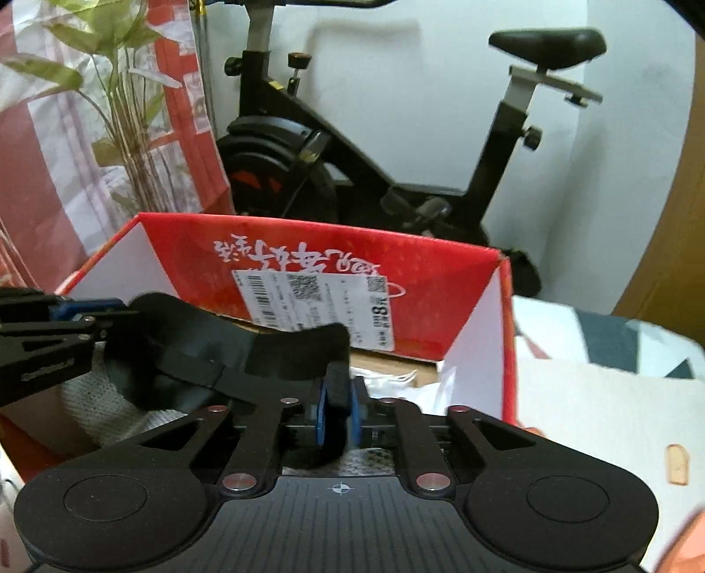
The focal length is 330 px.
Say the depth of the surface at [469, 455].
2.7 inches.

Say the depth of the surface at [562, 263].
31.0 inches.

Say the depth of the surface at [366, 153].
37.8 inches.

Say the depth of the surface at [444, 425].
3.3 inches.

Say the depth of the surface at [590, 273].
23.0 inches.

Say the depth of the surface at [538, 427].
8.9 inches.

